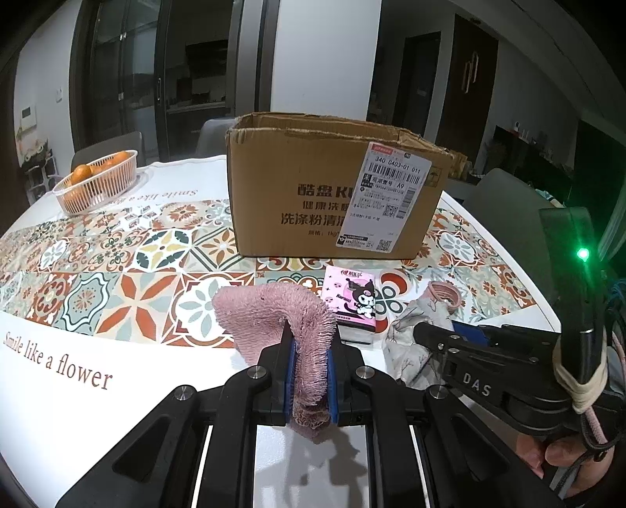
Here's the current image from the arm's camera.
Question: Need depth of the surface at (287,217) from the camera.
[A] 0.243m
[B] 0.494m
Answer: [A]

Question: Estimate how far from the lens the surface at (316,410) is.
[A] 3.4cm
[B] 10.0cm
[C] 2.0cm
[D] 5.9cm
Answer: [B]

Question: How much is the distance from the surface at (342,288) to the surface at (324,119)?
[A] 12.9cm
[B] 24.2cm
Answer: [B]

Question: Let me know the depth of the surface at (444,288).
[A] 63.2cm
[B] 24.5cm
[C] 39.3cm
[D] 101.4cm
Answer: [B]

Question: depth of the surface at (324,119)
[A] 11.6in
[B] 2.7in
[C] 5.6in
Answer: [A]

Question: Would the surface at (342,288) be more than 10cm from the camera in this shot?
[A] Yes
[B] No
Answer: [A]

